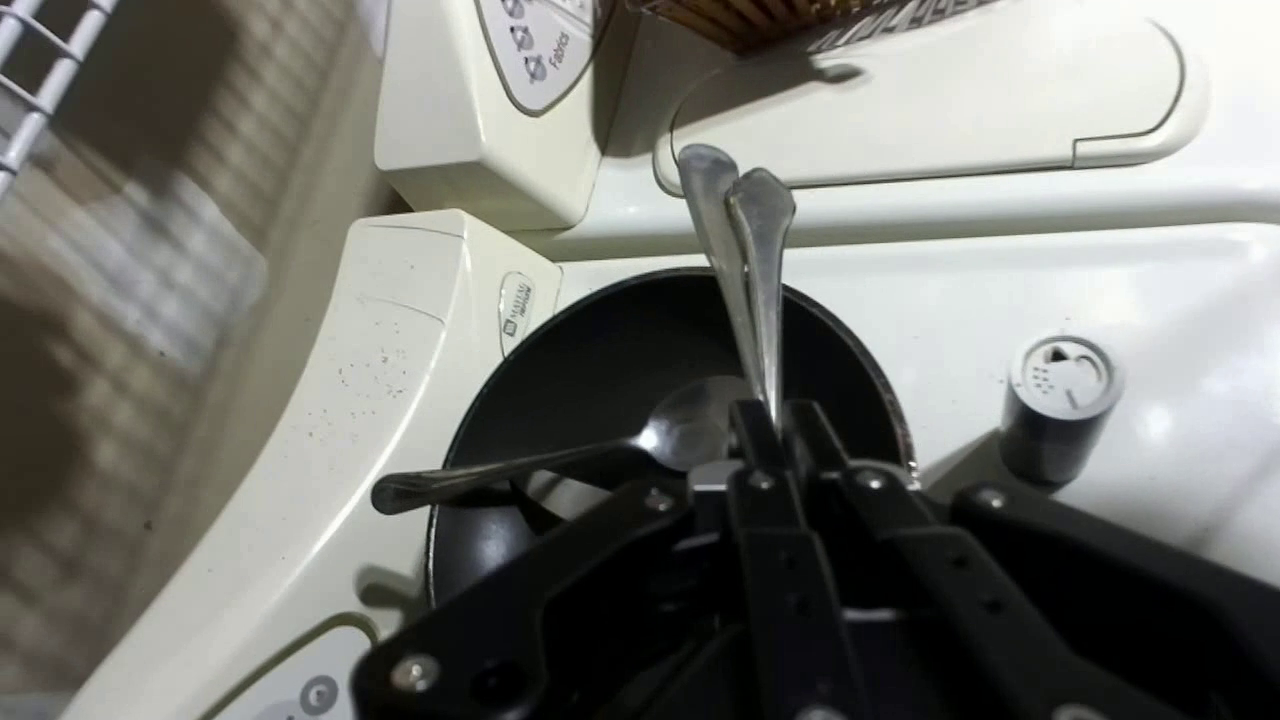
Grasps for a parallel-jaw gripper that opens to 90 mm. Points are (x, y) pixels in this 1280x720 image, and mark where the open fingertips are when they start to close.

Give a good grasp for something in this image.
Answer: [[980, 385], [1139, 426]]

